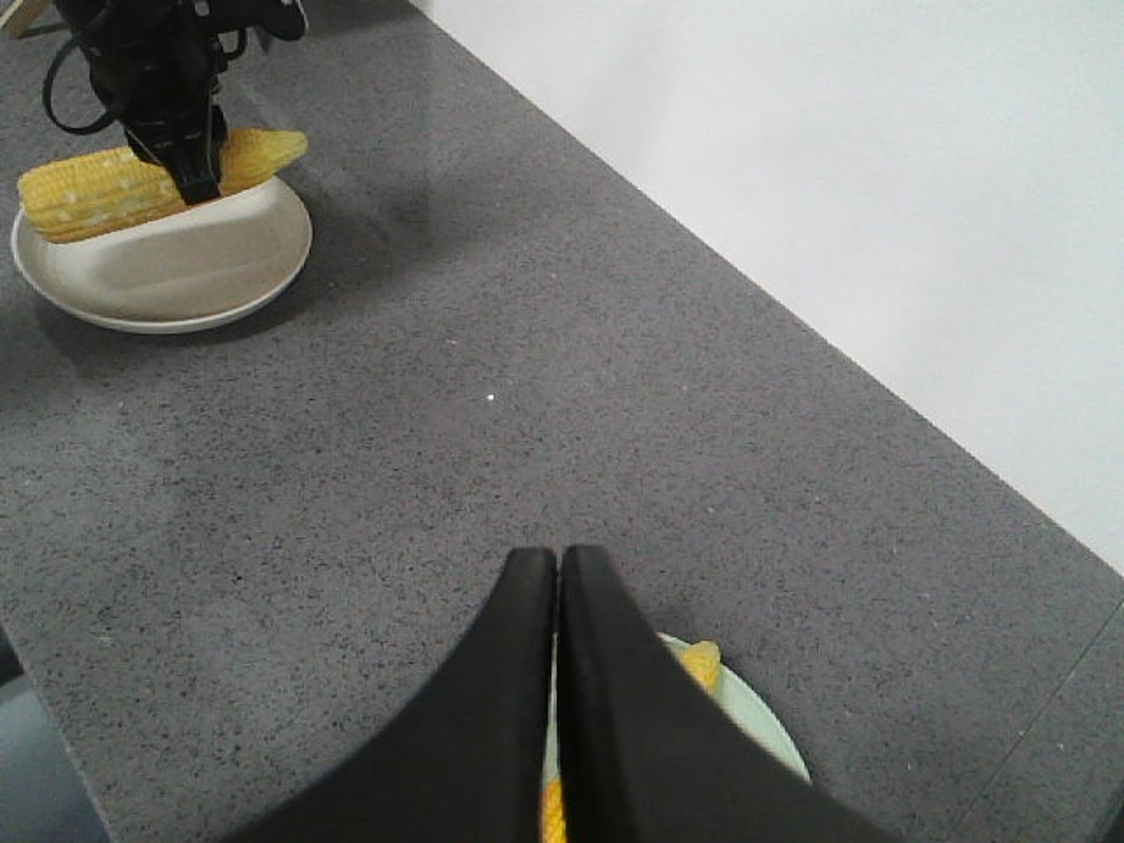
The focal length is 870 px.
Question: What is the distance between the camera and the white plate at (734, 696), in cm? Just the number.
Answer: 47.6

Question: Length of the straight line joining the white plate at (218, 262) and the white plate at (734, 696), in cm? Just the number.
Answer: 45.6

